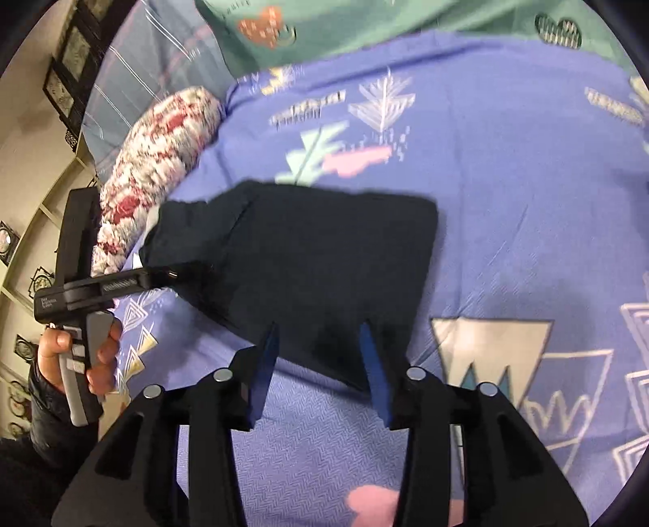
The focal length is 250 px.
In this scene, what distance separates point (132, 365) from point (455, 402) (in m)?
0.350

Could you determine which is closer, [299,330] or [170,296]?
[299,330]

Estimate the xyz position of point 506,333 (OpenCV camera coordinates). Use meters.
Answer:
(0.118, 0.044, 0.122)

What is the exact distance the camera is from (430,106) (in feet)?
0.885

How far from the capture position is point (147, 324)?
0.284 m

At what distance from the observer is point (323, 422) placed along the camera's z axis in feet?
0.430

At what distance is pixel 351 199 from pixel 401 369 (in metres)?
0.150

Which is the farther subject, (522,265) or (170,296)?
(170,296)

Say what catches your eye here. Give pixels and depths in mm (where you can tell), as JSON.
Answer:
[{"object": "green blanket", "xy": [365, 24]}, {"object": "floral pillow", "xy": [162, 162], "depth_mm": 503}, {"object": "black pants", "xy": [325, 264], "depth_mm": 180}, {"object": "purple printed bedsheet", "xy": [527, 203], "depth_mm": 155}]

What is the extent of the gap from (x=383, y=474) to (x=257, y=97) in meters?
0.748

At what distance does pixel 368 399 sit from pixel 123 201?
64.1 cm

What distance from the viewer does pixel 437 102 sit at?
0.875 feet

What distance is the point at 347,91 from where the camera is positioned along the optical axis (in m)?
0.359

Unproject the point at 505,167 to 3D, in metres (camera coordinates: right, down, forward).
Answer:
(0.180, -0.095, 0.180)

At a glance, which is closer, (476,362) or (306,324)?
(476,362)

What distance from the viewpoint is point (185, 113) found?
0.523m

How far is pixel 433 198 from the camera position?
0.203m

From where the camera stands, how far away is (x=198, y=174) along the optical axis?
1.680 feet
